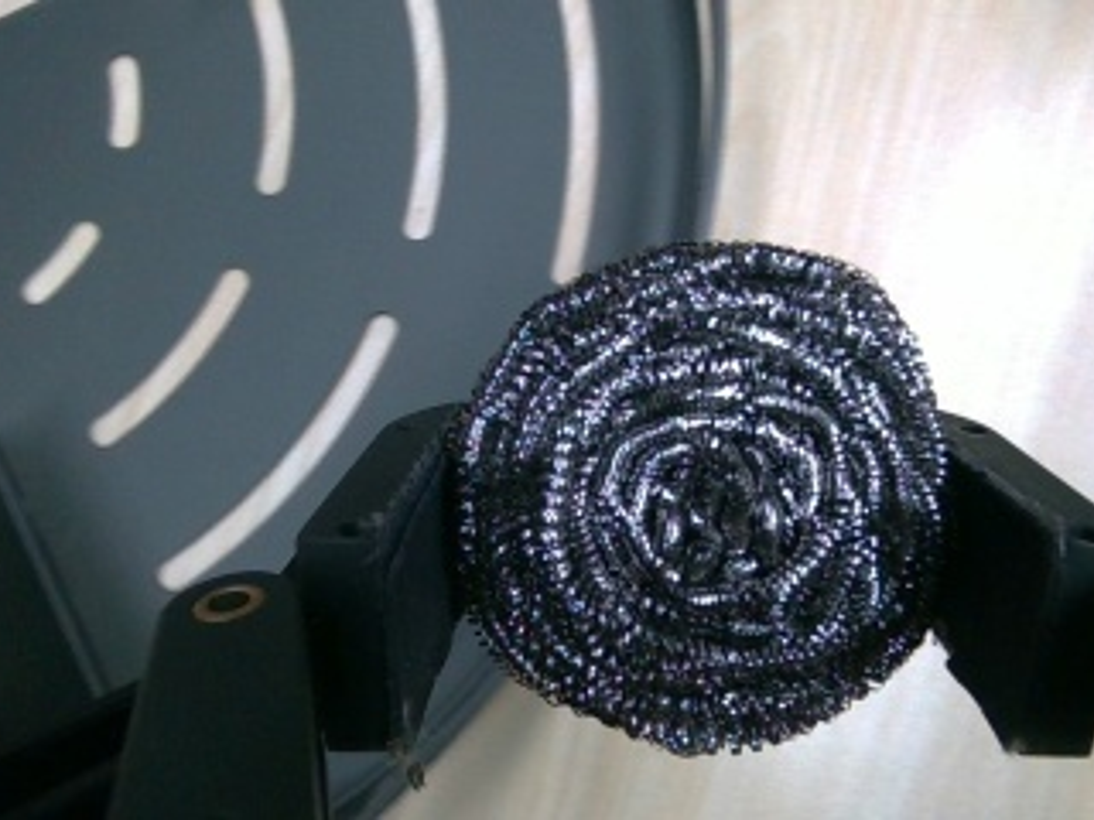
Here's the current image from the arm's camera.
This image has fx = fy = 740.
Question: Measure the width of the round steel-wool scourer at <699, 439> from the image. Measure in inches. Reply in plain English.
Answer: From the image, the width of the round steel-wool scourer at <699, 439> is estimated at 2.1 inches.

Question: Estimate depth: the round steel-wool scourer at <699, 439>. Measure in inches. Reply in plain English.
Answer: Seen from the camera, the round steel-wool scourer at <699, 439> lies at a depth of 3.0 inches.

